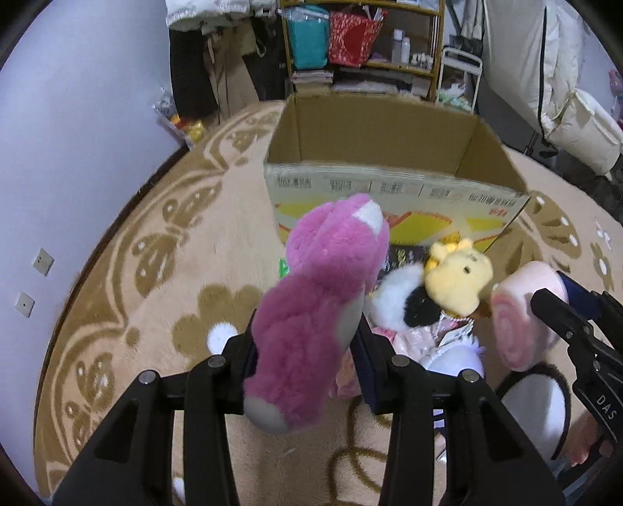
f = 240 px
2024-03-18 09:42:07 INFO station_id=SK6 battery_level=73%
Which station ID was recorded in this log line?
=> The station ID recorded is SK6.
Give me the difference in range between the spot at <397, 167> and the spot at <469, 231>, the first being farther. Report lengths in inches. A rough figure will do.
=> 4 inches
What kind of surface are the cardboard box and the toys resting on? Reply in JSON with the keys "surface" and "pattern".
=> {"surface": "beige carpet or cloth", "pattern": "brown floral"}
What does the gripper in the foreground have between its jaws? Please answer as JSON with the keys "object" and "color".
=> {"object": "fluffy plush toy", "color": "pink and white"}
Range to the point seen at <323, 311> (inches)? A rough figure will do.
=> 3 inches
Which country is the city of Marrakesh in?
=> Marrakesh is in Morocco.
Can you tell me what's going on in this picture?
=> A black robotic gripper holds up a fluffy pink plush toy in front of an open cardboard box, with more soft toys lying nearby on a beige floral surface.
